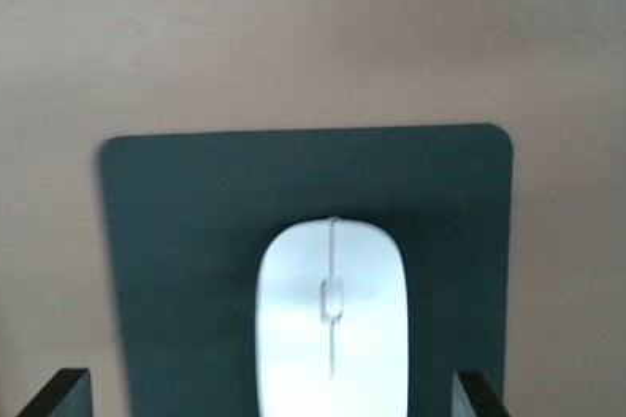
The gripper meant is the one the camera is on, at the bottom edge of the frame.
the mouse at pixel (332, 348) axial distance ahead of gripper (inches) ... 2.7
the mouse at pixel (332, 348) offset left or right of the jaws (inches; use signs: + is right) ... +0.7
